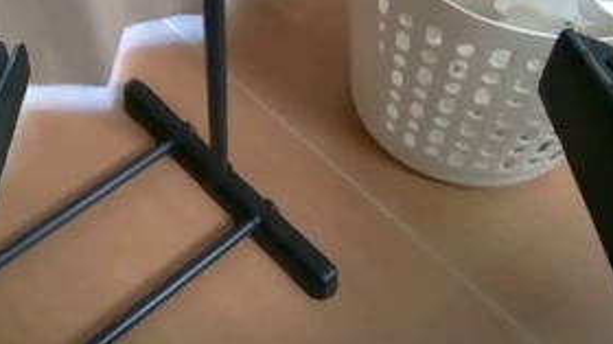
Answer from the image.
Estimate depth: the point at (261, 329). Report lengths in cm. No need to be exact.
86 centimeters
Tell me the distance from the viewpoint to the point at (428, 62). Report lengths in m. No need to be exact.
0.79 meters
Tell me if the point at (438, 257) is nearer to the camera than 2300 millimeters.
yes
